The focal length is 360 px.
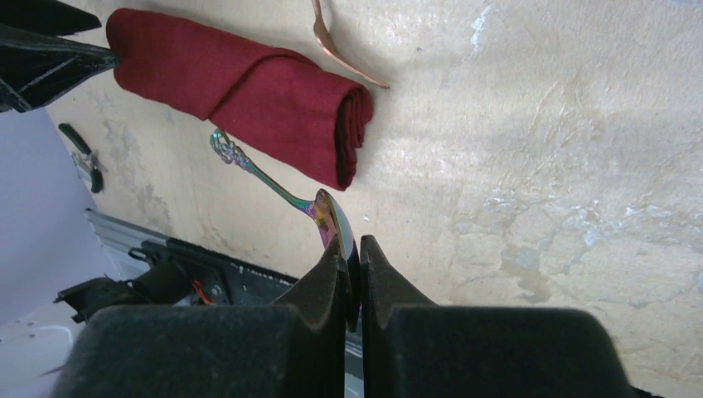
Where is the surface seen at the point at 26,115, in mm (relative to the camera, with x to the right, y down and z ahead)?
(-531, -143, 569)

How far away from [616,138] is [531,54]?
0.062 meters

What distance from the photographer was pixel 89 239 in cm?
68.3

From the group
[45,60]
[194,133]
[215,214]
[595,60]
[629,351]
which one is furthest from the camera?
[215,214]

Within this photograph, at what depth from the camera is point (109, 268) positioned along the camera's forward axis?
2.372 feet

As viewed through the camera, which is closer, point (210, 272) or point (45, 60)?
point (45, 60)

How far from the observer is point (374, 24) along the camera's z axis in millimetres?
223

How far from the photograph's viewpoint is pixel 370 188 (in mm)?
286

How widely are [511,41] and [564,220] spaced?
0.109 m

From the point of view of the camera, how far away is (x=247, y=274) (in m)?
0.448

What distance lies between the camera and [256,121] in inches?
11.27

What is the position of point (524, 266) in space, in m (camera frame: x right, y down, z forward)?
(0.113, 0.042, 0.245)

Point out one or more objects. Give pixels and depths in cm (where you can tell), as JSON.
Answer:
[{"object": "spoon", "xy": [273, 186]}, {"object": "case", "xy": [248, 90], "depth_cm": 27.5}]

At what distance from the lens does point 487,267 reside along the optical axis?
26.1 cm

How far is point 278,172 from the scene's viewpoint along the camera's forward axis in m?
0.335

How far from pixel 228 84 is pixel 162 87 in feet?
0.320

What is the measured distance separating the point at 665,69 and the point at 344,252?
16.9 centimetres

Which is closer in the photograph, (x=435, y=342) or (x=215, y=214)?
(x=435, y=342)
